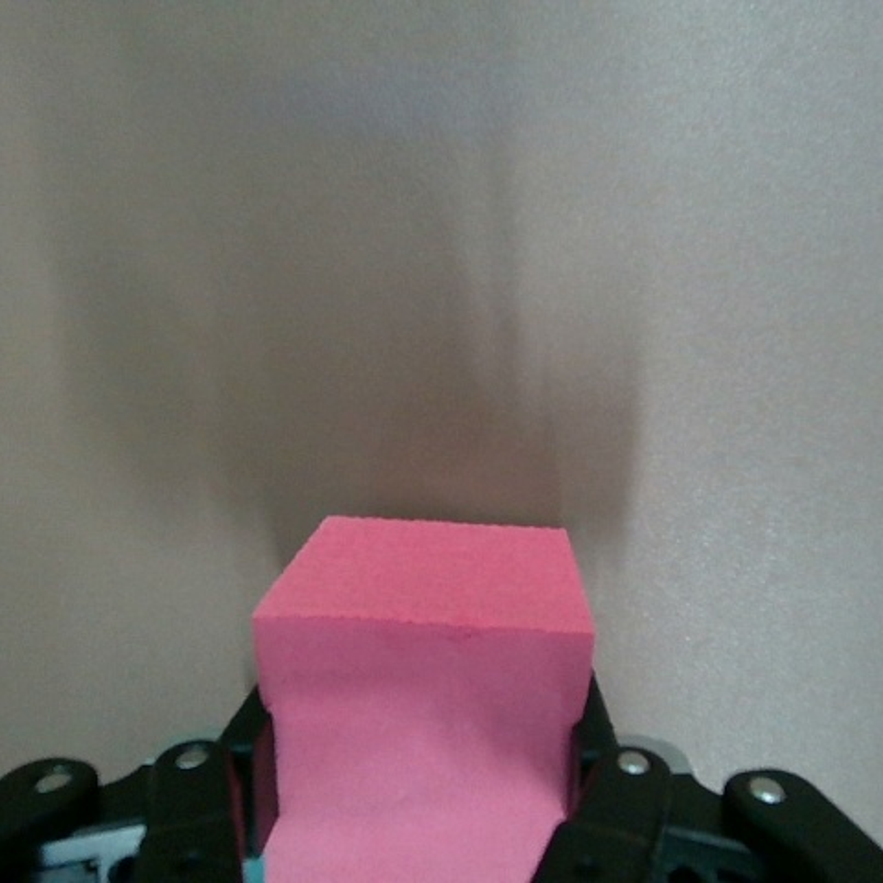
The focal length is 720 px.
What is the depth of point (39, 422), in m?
0.191
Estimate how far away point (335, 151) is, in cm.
16.8
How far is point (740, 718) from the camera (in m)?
0.185
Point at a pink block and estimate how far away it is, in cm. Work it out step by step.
Location: (424, 648)
Endpoints: (263, 699), (584, 699)
Apparent size = 584 - 263 = 321 px
Physical size ≈ 5.8 cm
Distance from the camera = focal length * physical size / apparent size = 720 * 5.8 / 321 = 13.0 cm
